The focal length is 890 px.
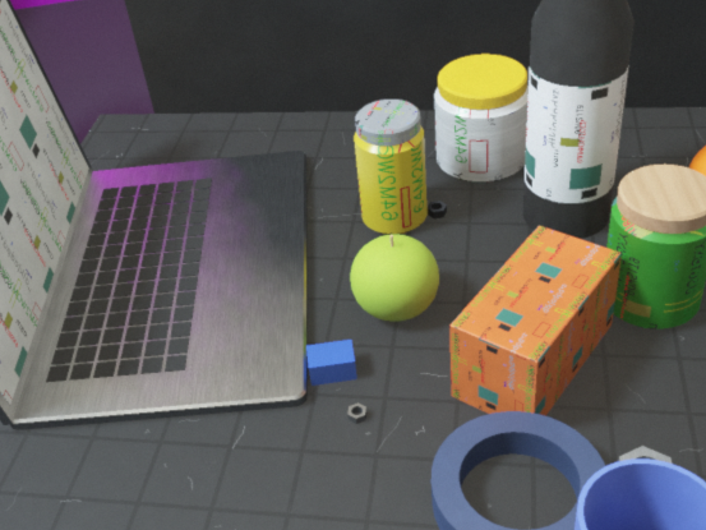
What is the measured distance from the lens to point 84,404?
670 mm

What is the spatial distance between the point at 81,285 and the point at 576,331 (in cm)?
42.4

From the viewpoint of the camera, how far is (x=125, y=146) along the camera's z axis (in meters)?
0.976

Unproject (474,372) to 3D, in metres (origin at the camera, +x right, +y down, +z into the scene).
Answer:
(0.085, 0.075, 0.627)

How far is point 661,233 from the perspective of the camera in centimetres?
63.5

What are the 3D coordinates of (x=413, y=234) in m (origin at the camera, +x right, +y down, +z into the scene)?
(0.054, -0.028, 0.812)

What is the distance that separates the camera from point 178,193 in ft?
2.866

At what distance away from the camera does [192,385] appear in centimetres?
67.5

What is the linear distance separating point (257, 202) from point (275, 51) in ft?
1.190

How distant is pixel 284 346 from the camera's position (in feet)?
2.292

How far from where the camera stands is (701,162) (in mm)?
761

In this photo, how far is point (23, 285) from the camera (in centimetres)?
72.1

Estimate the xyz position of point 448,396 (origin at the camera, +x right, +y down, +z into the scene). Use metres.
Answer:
(0.071, 0.098, 0.661)

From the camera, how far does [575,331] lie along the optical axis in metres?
0.626
